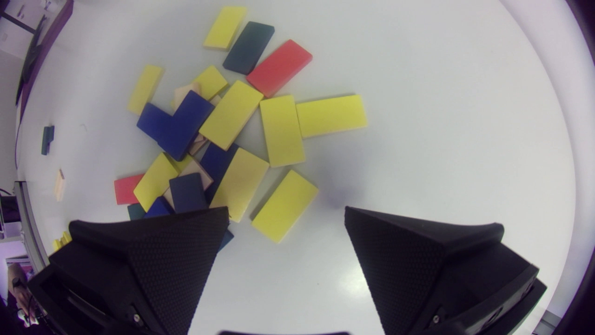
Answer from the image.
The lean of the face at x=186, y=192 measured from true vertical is 88°.
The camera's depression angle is 89°.
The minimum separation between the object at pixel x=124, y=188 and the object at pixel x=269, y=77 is 10 cm.
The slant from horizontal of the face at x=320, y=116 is 1°.
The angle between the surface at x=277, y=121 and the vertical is 90°.
